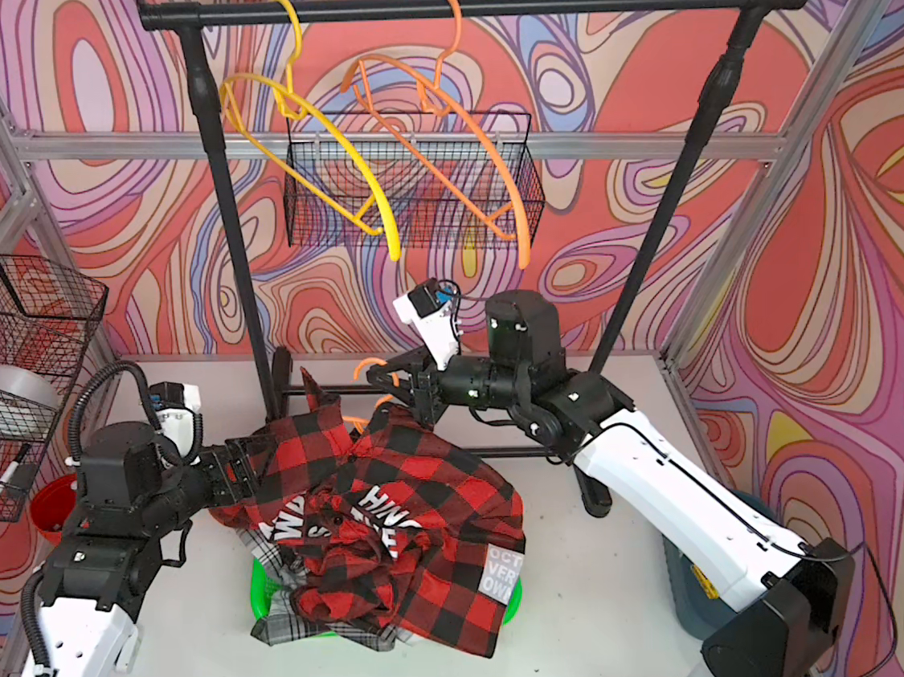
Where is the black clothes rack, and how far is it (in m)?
(738, 1), 0.599 m
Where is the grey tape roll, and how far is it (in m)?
(21, 401), 0.713 m
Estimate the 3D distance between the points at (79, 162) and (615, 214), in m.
0.902
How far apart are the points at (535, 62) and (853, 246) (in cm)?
50.7
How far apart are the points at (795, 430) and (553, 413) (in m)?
0.598
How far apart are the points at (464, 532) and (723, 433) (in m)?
0.625
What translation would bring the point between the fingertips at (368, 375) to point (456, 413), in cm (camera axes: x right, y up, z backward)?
9.9, -4.6, 4.6
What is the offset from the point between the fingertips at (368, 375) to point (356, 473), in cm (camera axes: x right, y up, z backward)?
-1.5, -12.3, -4.9
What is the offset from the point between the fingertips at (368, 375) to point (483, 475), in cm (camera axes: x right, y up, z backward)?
14.0, -12.1, -0.7
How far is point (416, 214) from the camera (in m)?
1.031
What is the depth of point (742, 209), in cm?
99.8
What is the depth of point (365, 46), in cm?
83.0
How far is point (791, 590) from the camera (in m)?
0.436
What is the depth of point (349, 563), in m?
0.743
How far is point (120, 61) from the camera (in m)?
0.837
